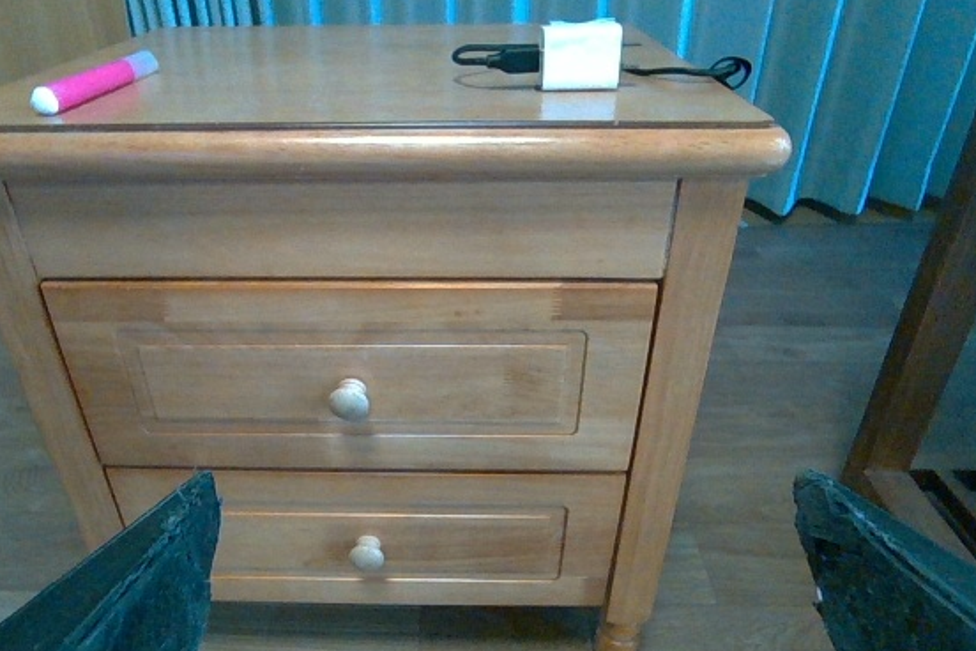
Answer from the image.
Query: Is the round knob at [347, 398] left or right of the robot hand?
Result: left
